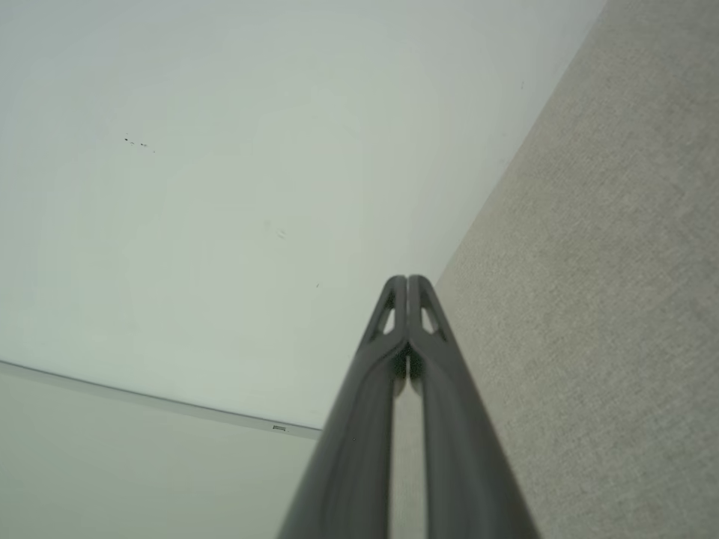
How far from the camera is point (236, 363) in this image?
3.121 feet

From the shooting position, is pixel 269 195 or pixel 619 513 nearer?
pixel 619 513

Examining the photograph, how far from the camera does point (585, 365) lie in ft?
0.606

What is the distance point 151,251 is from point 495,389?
0.715 meters

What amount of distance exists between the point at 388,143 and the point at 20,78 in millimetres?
562

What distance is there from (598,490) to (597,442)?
0.022 metres

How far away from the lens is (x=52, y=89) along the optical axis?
1.921ft

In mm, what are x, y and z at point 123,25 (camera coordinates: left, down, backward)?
(317, -331, -516)

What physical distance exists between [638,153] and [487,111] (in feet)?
1.197

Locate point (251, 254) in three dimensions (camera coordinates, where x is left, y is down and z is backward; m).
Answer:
(0.204, -0.028, -0.731)

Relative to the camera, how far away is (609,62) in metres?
0.239

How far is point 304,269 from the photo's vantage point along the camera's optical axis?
29.00 inches

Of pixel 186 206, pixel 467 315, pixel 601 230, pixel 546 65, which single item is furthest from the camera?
pixel 186 206

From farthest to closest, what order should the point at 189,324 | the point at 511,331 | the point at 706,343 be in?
1. the point at 189,324
2. the point at 511,331
3. the point at 706,343

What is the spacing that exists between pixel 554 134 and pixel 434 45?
26.6cm

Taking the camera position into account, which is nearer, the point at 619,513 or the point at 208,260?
the point at 619,513

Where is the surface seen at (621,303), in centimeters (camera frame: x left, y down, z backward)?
(-13.3, 1.7, -17.1)

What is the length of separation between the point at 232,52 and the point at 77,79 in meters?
0.248

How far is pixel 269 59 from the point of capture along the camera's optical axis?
514mm

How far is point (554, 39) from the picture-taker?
44.3cm

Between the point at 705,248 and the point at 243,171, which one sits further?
the point at 243,171

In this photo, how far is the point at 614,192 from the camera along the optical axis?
0.197 m

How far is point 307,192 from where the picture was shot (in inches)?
24.89
